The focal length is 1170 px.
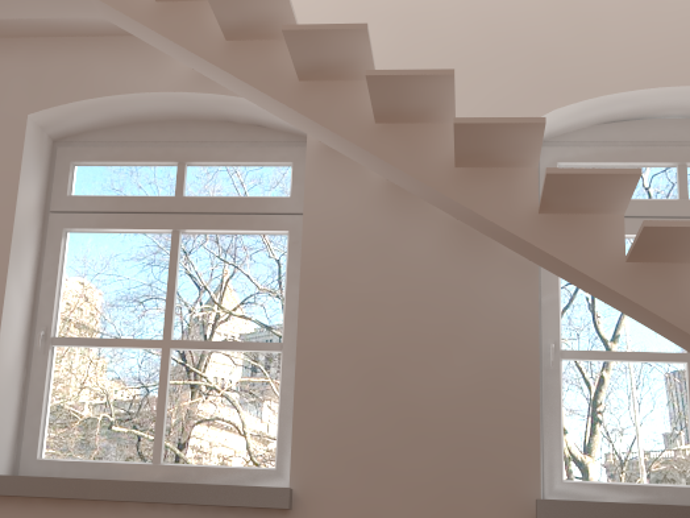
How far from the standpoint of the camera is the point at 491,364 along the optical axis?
189 inches

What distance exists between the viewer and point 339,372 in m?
4.84

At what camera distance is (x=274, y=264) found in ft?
23.5

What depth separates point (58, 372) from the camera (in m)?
7.14

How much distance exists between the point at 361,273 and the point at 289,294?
0.48 metres

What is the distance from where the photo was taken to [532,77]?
16.7ft

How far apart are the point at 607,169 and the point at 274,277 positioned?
11.9ft

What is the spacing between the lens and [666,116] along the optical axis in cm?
534

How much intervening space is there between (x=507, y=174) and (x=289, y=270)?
1.38m

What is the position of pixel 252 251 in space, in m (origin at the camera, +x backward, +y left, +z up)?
(-7.21, 0.58, 0.05)

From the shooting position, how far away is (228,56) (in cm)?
452

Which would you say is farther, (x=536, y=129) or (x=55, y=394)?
(x=55, y=394)

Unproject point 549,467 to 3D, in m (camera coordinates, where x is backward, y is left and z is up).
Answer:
(-4.99, -0.85, -0.87)

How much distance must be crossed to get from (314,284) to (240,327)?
87.8 inches

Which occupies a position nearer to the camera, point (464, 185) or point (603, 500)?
point (464, 185)

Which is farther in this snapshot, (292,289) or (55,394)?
(55,394)

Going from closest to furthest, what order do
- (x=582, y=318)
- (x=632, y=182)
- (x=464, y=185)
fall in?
(x=632, y=182)
(x=464, y=185)
(x=582, y=318)

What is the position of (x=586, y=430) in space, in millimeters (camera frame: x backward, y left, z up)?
(-6749, -1365, -966)

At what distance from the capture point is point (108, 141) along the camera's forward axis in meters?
5.59

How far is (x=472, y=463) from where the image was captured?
4.69 meters

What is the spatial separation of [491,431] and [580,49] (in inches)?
66.8

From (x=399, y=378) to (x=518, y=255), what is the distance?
2.34 feet

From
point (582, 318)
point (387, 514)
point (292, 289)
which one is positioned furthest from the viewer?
point (582, 318)
